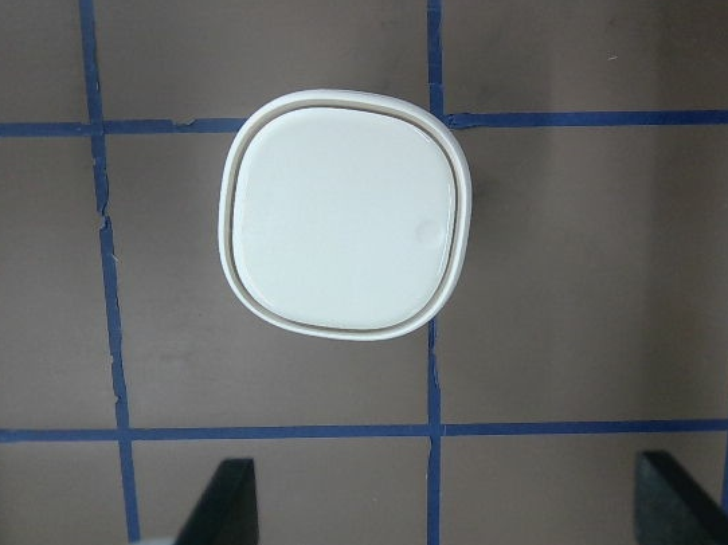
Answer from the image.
<question>With 10 inches more along my pointing direction, would I still be short of the small round dimple at (429, 232)? True or false?</question>
<answer>False</answer>
<question>Within 1 inch, is the end effector aimed at the small round dimple at (429, 232)? True or false?</question>
<answer>False</answer>
